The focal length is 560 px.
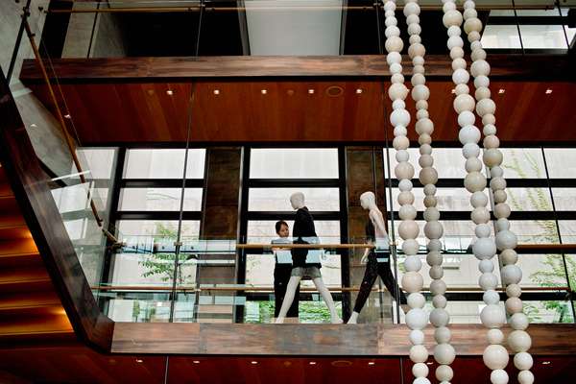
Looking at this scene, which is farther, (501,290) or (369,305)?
(501,290)

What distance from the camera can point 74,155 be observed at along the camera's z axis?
503cm

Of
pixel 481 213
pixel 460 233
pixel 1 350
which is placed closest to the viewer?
pixel 481 213

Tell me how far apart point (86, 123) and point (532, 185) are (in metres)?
7.26

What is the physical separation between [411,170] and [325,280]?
3.55m

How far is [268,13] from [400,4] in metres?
1.98

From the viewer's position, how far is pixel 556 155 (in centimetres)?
965

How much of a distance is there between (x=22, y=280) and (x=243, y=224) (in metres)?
5.42

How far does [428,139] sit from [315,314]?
3393 mm

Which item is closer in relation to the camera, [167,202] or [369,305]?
[369,305]

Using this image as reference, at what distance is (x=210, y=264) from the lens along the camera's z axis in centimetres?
657

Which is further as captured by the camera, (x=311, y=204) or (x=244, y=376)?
(x=311, y=204)

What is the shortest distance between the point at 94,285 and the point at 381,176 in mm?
5721

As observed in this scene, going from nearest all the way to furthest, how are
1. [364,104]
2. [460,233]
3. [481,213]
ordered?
[481,213] → [364,104] → [460,233]

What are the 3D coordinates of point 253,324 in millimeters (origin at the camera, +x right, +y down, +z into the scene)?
(-337, 1306, 5586)

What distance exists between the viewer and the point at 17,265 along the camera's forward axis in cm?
443

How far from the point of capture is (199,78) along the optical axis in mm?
6902

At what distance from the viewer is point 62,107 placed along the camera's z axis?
5.73 metres

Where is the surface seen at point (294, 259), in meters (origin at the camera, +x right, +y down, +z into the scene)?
(0.07, 0.71, 5.95)

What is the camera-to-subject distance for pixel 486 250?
86.7 inches

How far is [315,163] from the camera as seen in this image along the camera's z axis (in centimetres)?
1009

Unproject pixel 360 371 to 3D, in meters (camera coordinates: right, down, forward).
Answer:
(0.81, 1.99, 6.28)

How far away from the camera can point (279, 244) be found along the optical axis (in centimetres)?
606
